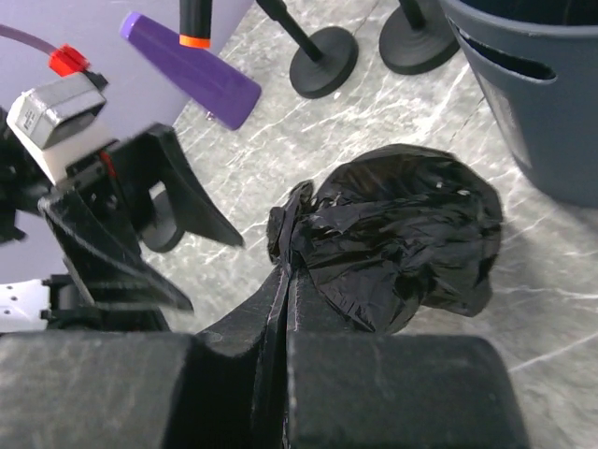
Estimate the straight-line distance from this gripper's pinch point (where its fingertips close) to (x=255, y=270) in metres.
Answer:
0.363

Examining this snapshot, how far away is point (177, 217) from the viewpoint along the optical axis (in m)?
0.347

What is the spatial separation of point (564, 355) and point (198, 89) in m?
0.539

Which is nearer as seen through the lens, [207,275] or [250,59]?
[207,275]

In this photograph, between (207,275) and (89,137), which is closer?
(89,137)

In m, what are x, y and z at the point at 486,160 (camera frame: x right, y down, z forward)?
(0.182, -0.063, 0.369)

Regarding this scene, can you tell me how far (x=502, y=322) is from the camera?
32.3 cm

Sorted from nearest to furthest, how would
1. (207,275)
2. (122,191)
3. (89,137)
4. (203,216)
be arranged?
(89,137), (122,191), (203,216), (207,275)

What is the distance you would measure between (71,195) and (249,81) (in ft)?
1.342

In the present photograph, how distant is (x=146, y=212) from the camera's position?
13.14 inches

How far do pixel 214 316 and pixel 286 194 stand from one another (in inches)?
7.99

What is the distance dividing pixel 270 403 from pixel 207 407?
0.093 feet

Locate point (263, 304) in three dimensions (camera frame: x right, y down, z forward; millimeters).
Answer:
(-11, 22, 97)

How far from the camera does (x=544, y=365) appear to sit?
0.298 m

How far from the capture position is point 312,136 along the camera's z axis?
1.677 feet

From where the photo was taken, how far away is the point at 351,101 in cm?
48.8

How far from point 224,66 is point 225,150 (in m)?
0.130

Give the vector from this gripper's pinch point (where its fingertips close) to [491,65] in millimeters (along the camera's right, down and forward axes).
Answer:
(97, -96, 30)

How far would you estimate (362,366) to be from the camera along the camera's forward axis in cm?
3.2

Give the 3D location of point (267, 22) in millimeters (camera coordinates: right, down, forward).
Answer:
(-68, -353, 646)

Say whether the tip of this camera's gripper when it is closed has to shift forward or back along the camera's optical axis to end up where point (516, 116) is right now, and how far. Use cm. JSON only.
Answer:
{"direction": "forward", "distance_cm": 6.4}

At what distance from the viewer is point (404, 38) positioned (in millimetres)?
446

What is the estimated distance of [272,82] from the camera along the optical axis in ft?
1.942

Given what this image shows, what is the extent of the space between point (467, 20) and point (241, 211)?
0.435m

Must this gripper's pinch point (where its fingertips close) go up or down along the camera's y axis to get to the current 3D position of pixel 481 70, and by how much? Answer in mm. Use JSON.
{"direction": "up", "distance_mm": 100}

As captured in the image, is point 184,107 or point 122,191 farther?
point 184,107

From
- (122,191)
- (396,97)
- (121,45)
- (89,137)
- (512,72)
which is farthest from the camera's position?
(121,45)
